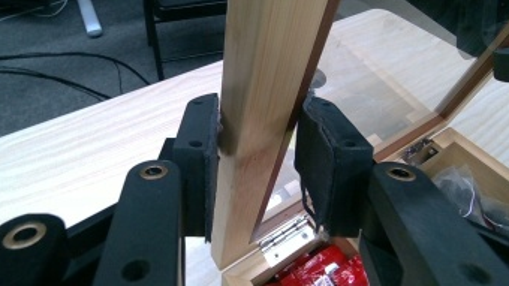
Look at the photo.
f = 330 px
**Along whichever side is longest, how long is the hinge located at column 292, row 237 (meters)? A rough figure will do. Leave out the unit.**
0.04

